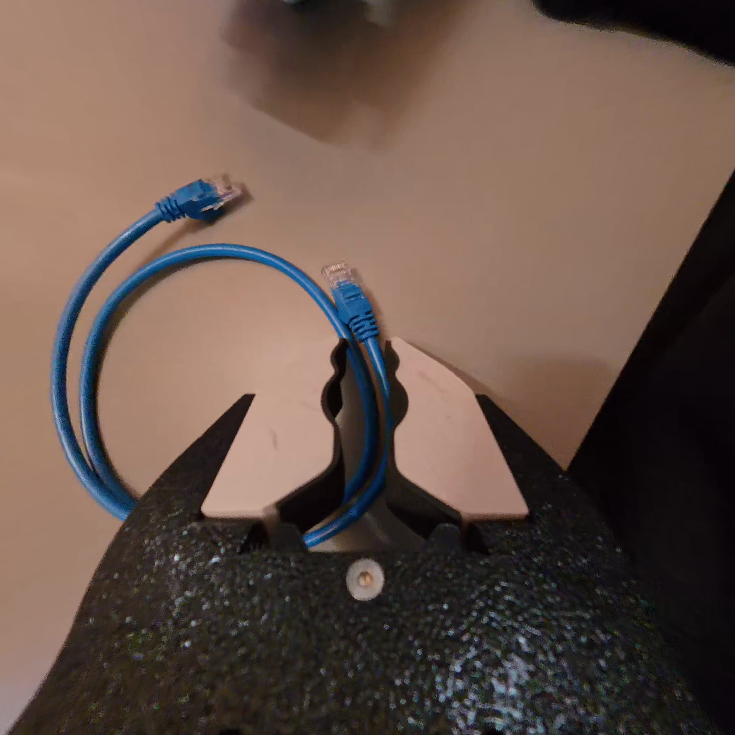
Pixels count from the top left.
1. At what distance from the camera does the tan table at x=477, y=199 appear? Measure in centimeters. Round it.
About 15 cm.
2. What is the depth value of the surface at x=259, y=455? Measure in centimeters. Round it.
Roughly 7 cm.
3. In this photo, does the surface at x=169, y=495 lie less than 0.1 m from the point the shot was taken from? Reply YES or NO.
YES
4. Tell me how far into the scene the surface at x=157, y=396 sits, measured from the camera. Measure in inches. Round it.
I'd say 6 in.
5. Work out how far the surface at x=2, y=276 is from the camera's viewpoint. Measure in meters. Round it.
About 0.18 m from the camera.
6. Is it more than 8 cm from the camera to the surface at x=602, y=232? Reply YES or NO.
YES
